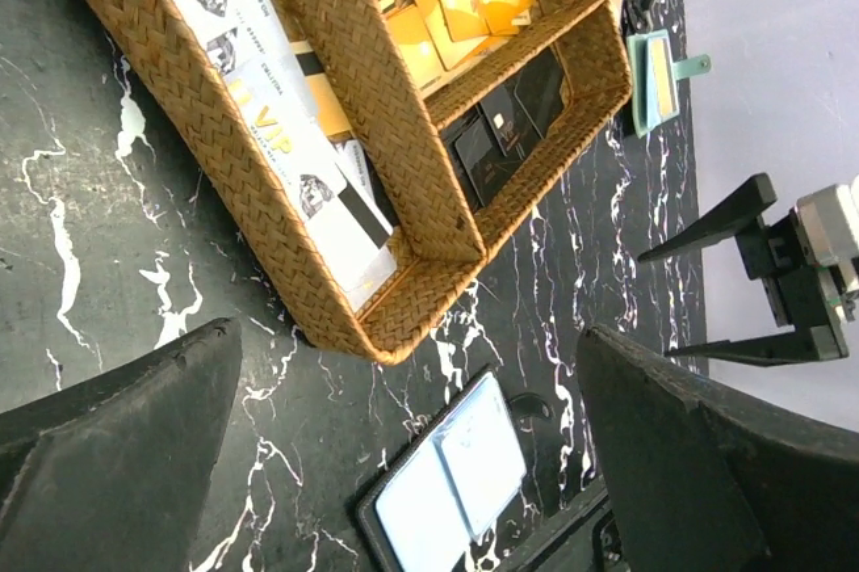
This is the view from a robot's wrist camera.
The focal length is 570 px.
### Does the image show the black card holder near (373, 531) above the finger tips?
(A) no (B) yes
(A) no

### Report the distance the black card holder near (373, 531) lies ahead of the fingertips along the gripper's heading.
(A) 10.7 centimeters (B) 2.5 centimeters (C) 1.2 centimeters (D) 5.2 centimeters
(C) 1.2 centimeters

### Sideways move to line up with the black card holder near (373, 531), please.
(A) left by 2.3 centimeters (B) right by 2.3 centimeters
(A) left by 2.3 centimeters

